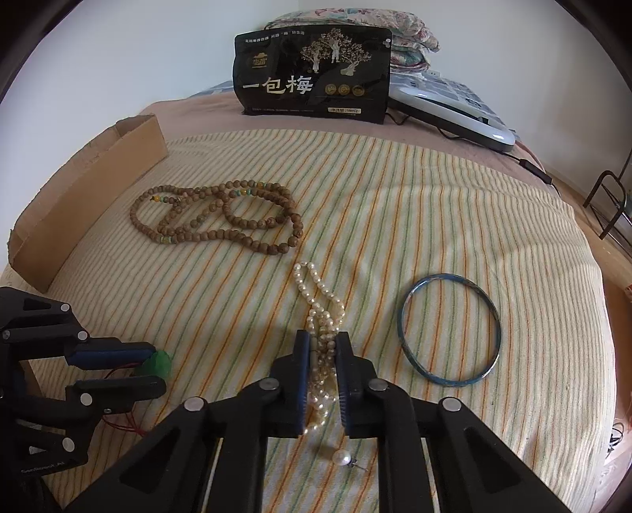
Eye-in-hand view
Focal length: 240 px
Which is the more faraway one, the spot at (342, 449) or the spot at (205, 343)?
The spot at (205, 343)

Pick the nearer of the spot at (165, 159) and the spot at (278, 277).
The spot at (278, 277)

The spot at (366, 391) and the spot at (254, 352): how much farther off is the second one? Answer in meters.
~0.042 meters

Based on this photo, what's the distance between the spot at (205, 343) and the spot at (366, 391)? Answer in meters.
~0.090 meters

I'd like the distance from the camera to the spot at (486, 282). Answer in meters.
~0.137 meters

